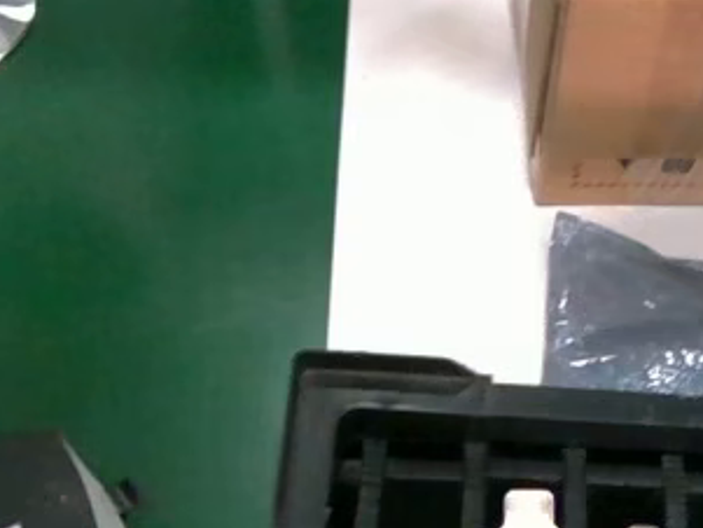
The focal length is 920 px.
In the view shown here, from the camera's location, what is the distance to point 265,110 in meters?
1.64

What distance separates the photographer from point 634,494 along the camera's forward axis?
0.34 m

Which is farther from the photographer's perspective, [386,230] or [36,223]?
[36,223]

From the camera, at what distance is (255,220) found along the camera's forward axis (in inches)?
59.29

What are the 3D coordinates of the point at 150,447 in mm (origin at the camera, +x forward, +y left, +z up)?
(1280, 273, -253)

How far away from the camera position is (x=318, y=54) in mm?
1721

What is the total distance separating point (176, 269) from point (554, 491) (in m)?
1.17

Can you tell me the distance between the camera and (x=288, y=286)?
4.685 feet

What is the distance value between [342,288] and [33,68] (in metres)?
1.35

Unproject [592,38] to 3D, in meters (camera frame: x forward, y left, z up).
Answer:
(0.475, -0.124, 0.116)

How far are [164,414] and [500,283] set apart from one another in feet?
2.80

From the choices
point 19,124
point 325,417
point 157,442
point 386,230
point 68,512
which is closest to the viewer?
point 325,417

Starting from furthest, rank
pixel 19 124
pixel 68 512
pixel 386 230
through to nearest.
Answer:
pixel 19 124
pixel 68 512
pixel 386 230

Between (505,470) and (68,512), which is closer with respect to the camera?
(505,470)

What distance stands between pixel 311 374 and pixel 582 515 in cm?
11.8

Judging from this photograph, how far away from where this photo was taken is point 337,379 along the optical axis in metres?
0.35

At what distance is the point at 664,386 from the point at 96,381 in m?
1.03

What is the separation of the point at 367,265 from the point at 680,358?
19.6 centimetres

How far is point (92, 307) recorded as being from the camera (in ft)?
4.69

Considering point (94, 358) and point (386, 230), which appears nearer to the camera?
point (386, 230)

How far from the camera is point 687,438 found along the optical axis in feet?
1.10

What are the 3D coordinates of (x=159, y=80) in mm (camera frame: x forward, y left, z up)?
(1703, 327, 314)

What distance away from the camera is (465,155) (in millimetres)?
619
